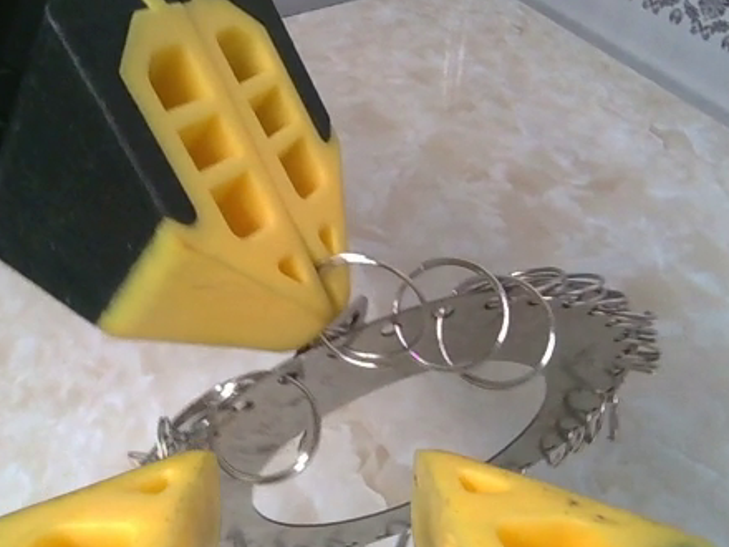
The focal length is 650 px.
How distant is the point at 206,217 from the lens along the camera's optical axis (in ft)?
0.330

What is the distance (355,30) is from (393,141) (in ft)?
0.676

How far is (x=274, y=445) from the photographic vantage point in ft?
0.467

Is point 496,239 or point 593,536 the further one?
point 496,239

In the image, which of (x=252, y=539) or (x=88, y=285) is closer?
(x=88, y=285)

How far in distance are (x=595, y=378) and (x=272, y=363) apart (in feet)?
0.853

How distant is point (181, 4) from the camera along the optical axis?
10.6cm

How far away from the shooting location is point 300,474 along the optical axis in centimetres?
35.3

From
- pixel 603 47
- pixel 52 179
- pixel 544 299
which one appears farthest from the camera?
pixel 603 47

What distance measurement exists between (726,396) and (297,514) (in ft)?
0.844

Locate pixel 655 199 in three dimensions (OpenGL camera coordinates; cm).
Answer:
(22.3, 5.7, -51.6)

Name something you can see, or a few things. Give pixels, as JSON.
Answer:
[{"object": "keyring", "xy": [453, 367]}]

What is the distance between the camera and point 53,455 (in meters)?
0.353

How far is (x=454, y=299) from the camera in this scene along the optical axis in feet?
0.424

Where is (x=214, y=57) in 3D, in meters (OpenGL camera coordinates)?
(-0.026, 0.037, -0.109)

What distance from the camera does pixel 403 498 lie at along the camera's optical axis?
0.348 m

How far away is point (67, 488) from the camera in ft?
1.119

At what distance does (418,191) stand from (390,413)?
0.198 metres
